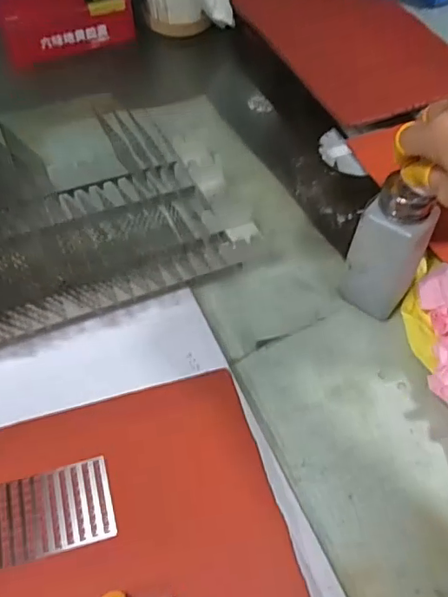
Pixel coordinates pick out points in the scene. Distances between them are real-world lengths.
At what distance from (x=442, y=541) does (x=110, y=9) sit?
70.8 centimetres

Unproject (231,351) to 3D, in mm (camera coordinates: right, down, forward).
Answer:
(7, 48, 449)

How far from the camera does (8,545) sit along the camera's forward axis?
0.34 m

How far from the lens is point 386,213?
0.39 m

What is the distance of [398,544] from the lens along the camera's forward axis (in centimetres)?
34.8

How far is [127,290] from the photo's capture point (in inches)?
16.94

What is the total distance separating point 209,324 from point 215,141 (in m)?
0.26

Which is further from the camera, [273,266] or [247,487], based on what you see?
[273,266]

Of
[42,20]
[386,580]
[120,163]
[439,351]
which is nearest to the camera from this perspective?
[386,580]

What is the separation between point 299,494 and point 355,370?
0.394 feet

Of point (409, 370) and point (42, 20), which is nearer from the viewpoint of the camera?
point (409, 370)

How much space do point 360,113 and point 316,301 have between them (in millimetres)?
261

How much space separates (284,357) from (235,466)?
114 millimetres

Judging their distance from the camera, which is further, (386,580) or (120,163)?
(120,163)

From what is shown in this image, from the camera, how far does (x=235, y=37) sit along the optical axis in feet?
2.47

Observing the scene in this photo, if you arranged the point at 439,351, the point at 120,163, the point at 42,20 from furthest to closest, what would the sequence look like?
1. the point at 42,20
2. the point at 120,163
3. the point at 439,351

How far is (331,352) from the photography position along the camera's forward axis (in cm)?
44.4

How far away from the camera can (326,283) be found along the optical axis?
49.5 cm

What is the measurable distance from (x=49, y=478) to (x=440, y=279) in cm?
35.1

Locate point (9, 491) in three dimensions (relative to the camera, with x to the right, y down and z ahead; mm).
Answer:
(-151, 137, 361)

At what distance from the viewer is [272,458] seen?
1.256ft

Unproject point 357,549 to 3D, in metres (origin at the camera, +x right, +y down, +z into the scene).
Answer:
(0.094, 0.178, 0.346)

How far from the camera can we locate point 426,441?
39.6 cm
